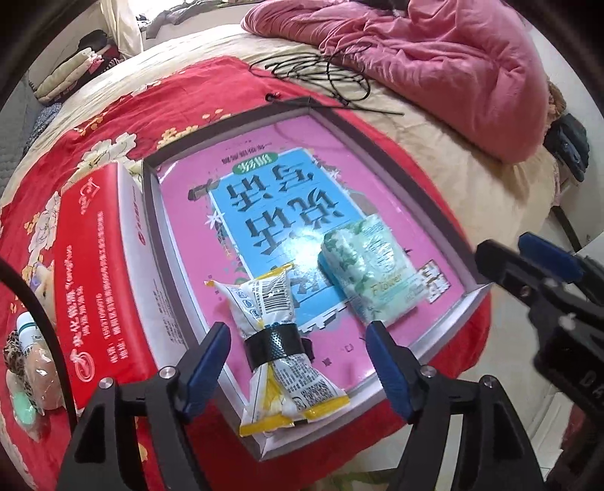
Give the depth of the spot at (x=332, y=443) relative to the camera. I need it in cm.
Somewhere near 13.6 cm.

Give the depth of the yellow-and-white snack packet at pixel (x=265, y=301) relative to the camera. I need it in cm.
Somewhere near 13.9 cm.

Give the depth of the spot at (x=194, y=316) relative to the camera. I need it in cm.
Somewhere near 16.1 cm.

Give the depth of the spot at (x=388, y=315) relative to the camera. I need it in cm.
Somewhere near 14.4 cm.

